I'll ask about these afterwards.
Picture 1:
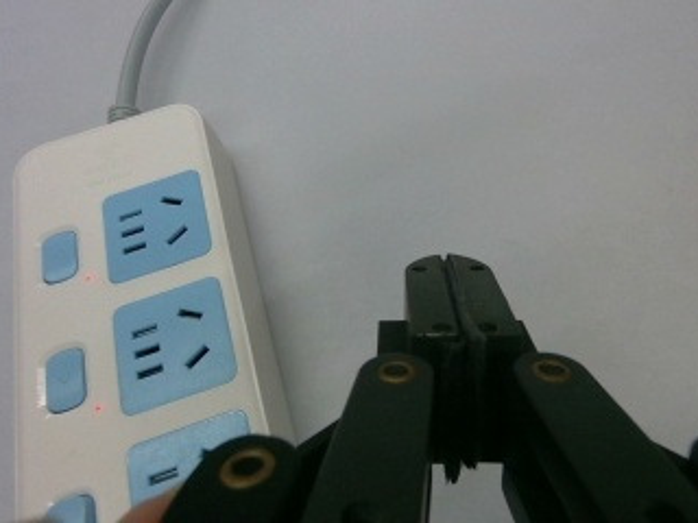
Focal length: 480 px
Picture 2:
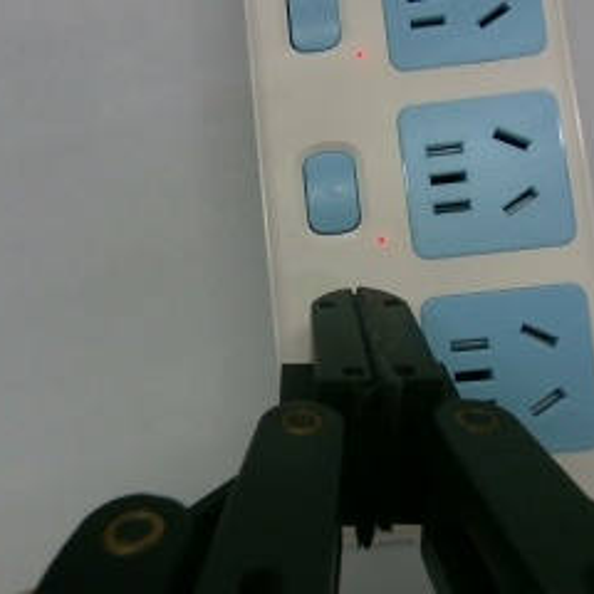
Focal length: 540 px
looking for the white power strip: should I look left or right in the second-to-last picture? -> left
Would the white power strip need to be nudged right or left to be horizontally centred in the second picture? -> left
